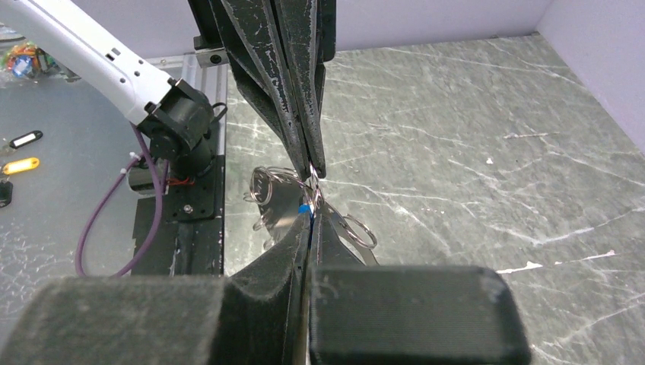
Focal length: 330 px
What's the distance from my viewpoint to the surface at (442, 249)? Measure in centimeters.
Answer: roughly 46.1 centimeters
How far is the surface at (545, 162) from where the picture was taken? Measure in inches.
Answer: roughly 21.5 inches
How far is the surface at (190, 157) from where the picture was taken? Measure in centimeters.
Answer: roughly 47.1 centimeters
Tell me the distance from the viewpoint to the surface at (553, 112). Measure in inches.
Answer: roughly 24.0 inches
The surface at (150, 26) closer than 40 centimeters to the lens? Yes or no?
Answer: no
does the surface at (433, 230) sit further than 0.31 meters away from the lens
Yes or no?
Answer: yes
